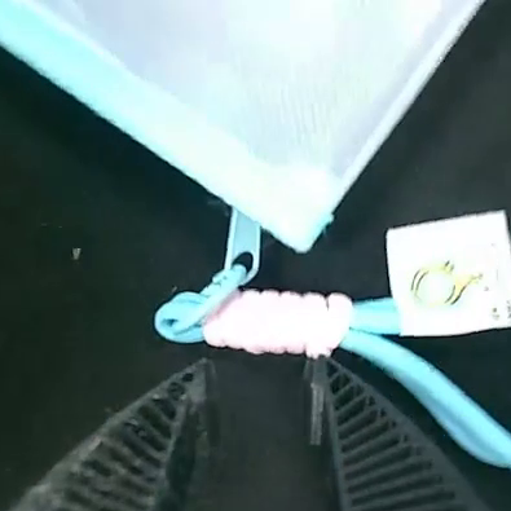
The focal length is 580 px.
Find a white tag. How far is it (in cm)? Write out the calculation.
Location: (450, 274)
Edges: (444, 220), (463, 332)
Span in pixels = sqrt((463 - 444)^2 + (332 - 220)^2) = 114 px
Physical span: about 2.9 cm
Depth = focal length * physical span / span in pixels = 580 * 2.9 / 114 = 14.8 cm
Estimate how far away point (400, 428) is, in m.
0.110
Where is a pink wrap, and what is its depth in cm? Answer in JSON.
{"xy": [273, 322], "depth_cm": 14.3}
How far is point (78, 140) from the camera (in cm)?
15.1
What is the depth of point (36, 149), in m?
0.150
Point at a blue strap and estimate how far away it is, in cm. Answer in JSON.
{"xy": [453, 410], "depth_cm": 14.4}
